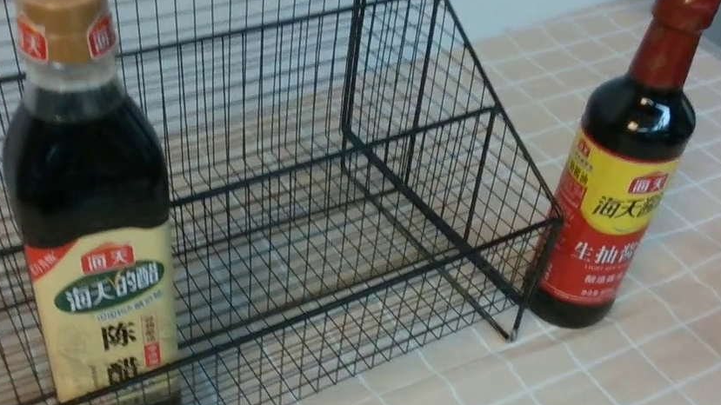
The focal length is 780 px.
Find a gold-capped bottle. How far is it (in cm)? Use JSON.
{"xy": [81, 156], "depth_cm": 31.2}
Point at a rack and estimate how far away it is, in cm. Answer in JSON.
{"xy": [367, 226], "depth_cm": 63.6}
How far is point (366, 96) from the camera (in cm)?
78.0
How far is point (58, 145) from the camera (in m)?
0.308
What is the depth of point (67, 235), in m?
0.329
